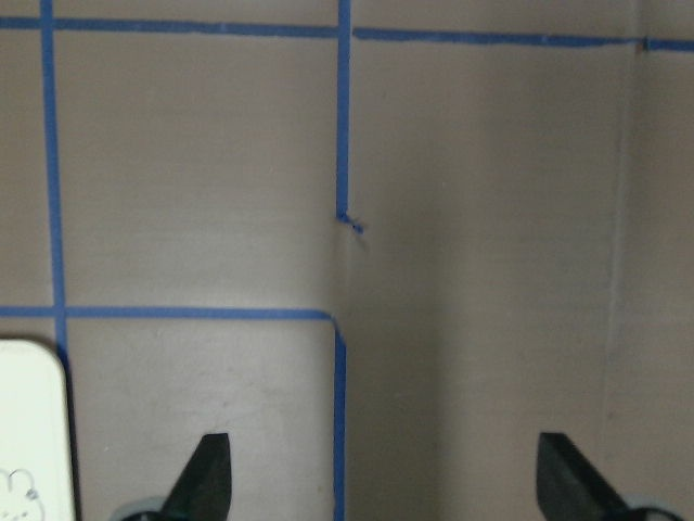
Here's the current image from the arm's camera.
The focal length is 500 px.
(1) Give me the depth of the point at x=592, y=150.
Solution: About 43.1 cm from the camera.
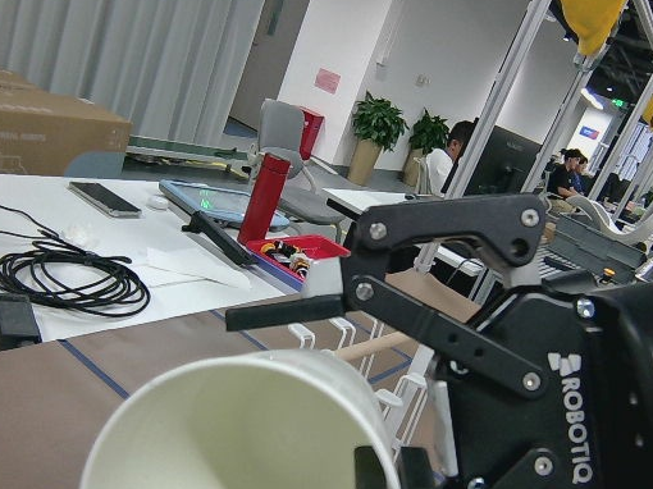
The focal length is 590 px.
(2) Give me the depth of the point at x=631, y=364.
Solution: About 16.6 cm from the camera.
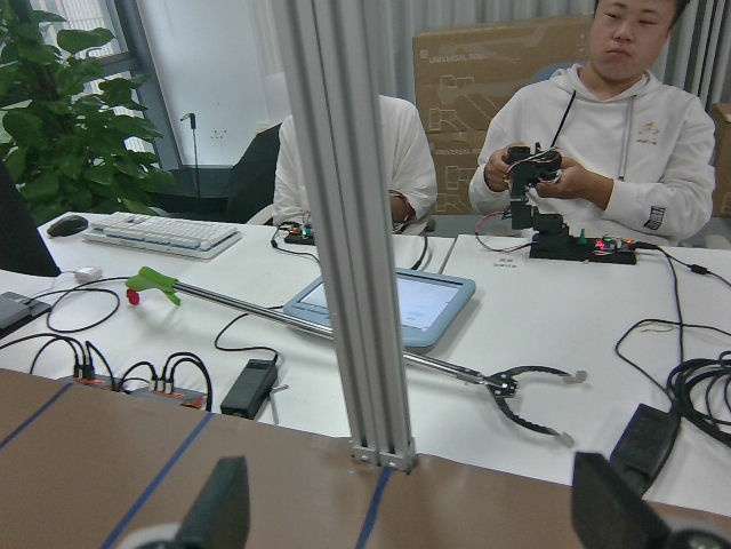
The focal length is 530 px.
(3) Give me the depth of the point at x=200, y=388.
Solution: About 79.9 cm from the camera.
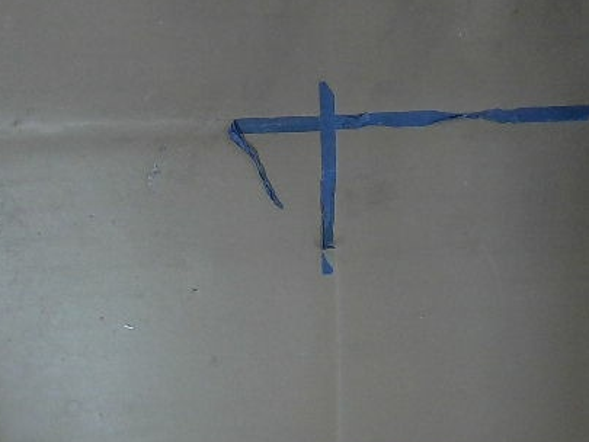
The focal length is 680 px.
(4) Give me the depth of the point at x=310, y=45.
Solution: About 45.5 cm from the camera.
